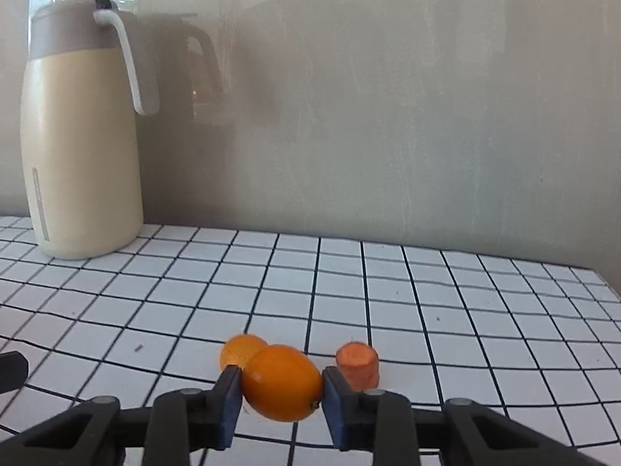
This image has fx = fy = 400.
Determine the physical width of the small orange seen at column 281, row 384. 29 mm
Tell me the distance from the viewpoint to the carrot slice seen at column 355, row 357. 241 mm
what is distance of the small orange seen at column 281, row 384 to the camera 132 mm
